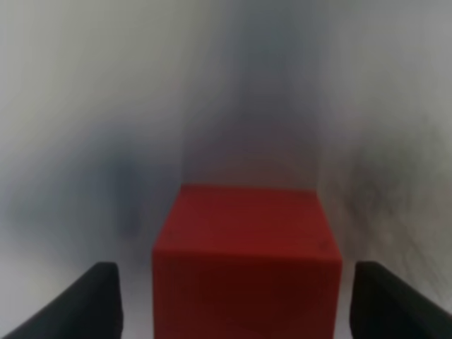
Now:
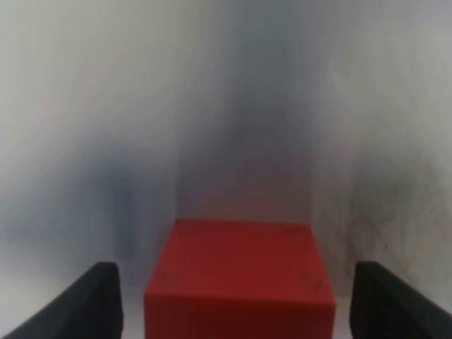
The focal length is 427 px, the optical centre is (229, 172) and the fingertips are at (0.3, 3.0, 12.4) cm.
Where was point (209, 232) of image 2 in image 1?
[215, 197]
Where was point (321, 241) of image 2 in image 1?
[326, 206]
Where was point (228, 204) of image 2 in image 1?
[234, 171]
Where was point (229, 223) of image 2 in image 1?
[235, 190]
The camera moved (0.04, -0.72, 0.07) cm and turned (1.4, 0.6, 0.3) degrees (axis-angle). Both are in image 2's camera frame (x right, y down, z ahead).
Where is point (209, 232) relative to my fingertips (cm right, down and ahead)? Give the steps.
In image 1: (215, 197)
Lens distortion: small
With the camera's turn undone = (215, 197) rotated by (-1.4, -0.6, -0.3) degrees = (211, 208)
Parallax in y = 208 - 232 = -24 px
Pixels from centre = 208 - 172 = 36 px
Depth = (focal length * move down - pixels from centre * move ahead) / parallax = (427 * (-0.72) - 36 * 0.07) / (-24) = (-307.44 - 2.52) / (-24) = -309.96 / (-24) = 12.9 cm
Right of the camera = (x - centre x) * depth / focal length = (209 - 229) * 12.9 / 427 = -0.6 cm
Down from the camera = (y - centre y) * depth / focal length = (232 - 172) * 12.9 / 427 = 1.8 cm
From the fingertips = (right, down, depth) - fingertips = (-0.6, 1.8, 12.9) - (0.3, 3.0, 12.4) = (-0.9, -1.2, 0.5) cm
Would closing now pinch that exact spot? maybe
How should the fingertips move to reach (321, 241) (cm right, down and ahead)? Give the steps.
In image 1: (326, 206)
Lens distortion: small
With the camera's turn undone = (326, 206) rotated by (-1.4, -0.6, -0.3) degrees = (322, 216)
Parallax in y = 216 - 241 = -25 px
Pixels from centre = 216 - 172 = 44 px
Depth = (focal length * move down - pixels from centre * move ahead) / parallax = (427 * (-0.72) - 44 * 0.07) / (-25) = (-307.44 - 3.08) / (-25) = -310.52 / (-25) = 12.4 cm
Right of the camera = (x - centre x) * depth / focal length = (321 - 229) * 12.4 / 427 = 2.7 cm
Down from the camera = (y - centre y) * depth / focal length = (241 - 172) * 12.4 / 427 = 2.0 cm
From the fingertips = (right, down, depth) - fingertips = (2.7, 2.0, 12.4) - (0.3, 3.0, 12.4) = (2.4, -1.0, 0.0) cm
Would closing now pinch that exact spot? maybe
